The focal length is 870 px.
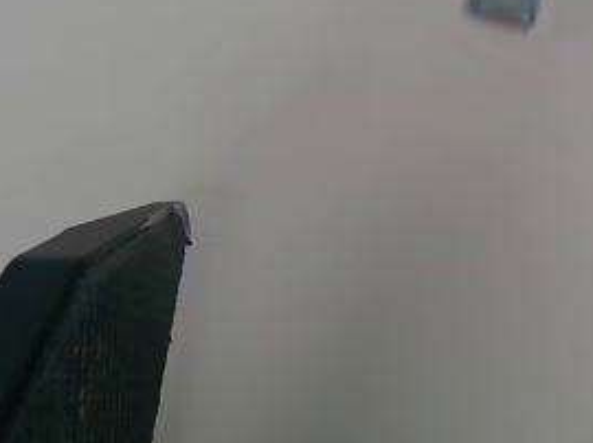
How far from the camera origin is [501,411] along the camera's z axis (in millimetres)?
119

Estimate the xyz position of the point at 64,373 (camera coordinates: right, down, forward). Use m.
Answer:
(-0.018, 0.012, 0.072)

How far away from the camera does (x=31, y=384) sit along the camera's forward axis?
2.67 inches

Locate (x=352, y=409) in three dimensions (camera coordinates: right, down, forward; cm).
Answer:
(0.8, 2.5, 11.8)

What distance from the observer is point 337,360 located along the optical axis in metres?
0.12

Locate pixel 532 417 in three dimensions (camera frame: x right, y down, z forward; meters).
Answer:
(0.032, 0.027, 0.119)

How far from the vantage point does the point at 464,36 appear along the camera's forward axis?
0.16m

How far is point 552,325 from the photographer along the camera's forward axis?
12.5cm

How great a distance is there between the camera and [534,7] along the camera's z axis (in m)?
0.16

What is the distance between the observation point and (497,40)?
15.7cm

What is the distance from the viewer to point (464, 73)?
6.02 inches

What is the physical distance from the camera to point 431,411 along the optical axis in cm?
11.9
